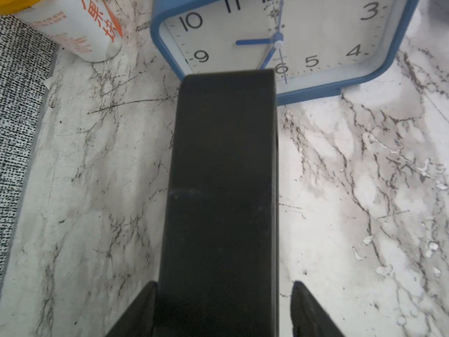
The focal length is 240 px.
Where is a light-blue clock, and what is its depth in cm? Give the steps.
Location: (302, 9)
Edge pixels: (151, 22), (408, 22)
Apparent size = 408 - 151 = 257 px
Physical size ≈ 14.2 cm
Depth = focal length · physical size / apparent size = 240 · 14.2 / 257 = 13.3 cm
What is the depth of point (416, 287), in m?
0.148
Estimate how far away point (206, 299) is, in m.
0.084
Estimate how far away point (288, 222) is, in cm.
17.7
